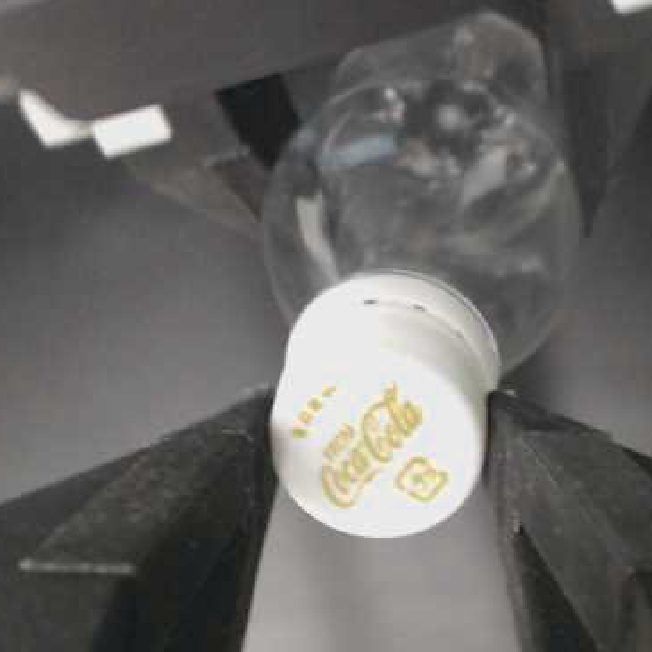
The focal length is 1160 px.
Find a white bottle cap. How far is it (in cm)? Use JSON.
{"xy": [392, 367], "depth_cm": 15.4}
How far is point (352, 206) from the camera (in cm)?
21.2
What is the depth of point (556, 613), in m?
0.126
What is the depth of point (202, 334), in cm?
37.1
